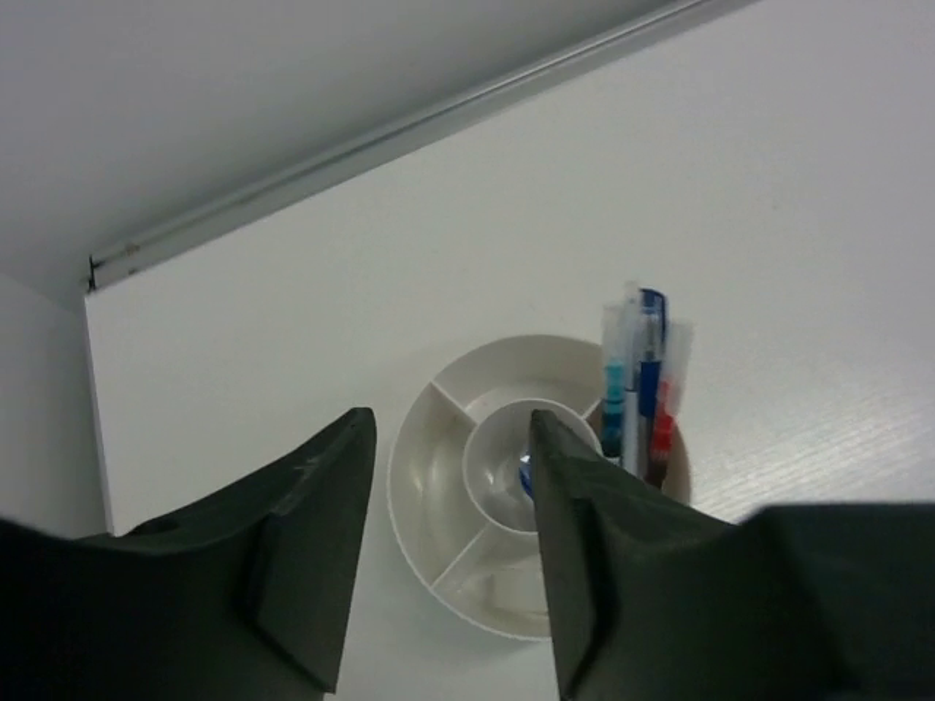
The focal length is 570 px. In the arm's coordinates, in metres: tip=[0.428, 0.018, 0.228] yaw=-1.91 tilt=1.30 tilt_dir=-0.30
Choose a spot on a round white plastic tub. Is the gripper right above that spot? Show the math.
Round white plastic tub: at (428, 470)
Going straight down, the gripper lands at: (503, 499)
Error right in the picture ≈ -0.046 m
Error up in the picture ≈ 0.024 m
Picture right, in the arm's axes = (cos(yaw), sin(yaw)) = (cos(-1.91), sin(-1.91)) = (-0.333, -0.943)
Picture up, in the arm's axes = (-sin(yaw), cos(yaw)) = (0.943, -0.333)
Move = error right * picture right + error up * picture up = -0.046 * (-0.333, -0.943) + 0.024 * (0.943, -0.333) = (0.038, 0.035) m
Target = tip + move = (0.428, 0.018) + (0.038, 0.035) = (0.466, 0.053) m
Distance to move = sqrt(0.038^2 + 0.035^2) = 0.052 m
Lined up (within 0.02 m)? 0.052 >= 0.02, so no
